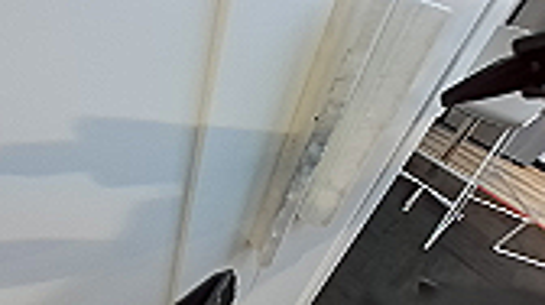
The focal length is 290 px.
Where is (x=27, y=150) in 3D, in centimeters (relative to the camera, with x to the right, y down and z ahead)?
(-8.7, -0.3, 10.4)

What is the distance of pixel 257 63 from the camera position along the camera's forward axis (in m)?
0.151

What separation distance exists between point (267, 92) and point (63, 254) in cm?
13.4

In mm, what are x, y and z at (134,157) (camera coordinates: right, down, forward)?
(-62, -1, 135)

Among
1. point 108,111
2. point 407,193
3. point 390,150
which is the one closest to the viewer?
point 108,111

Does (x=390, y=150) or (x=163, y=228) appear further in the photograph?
(x=390, y=150)

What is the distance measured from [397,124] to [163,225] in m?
0.341

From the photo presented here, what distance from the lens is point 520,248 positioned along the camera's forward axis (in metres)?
1.851

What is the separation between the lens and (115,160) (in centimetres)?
12.9

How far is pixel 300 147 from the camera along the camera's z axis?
196mm

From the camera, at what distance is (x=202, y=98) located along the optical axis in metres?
0.141

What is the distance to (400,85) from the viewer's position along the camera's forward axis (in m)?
0.216

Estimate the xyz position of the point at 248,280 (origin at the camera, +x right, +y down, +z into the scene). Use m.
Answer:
(-0.025, 0.146, 0.352)

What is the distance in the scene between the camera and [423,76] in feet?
1.170

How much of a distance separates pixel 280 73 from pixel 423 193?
226.7 cm

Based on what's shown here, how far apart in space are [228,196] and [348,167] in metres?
0.110

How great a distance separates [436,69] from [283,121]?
29.0 cm

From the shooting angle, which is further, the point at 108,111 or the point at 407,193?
the point at 407,193

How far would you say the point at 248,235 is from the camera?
0.863 ft

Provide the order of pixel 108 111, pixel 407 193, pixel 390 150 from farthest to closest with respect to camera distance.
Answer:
1. pixel 407 193
2. pixel 390 150
3. pixel 108 111

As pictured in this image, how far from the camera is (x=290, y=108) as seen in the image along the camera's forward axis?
0.631ft

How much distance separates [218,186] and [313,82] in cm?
9.0
